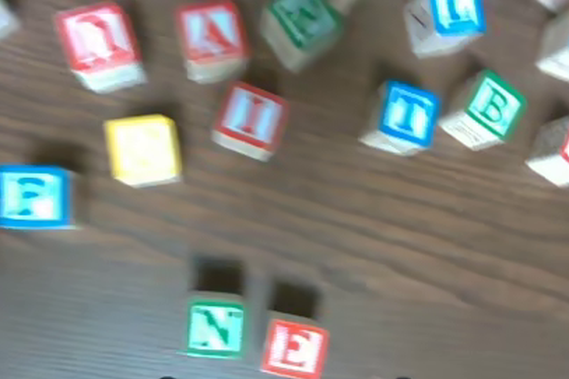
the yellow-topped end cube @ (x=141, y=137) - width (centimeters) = 3
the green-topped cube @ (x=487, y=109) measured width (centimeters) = 4
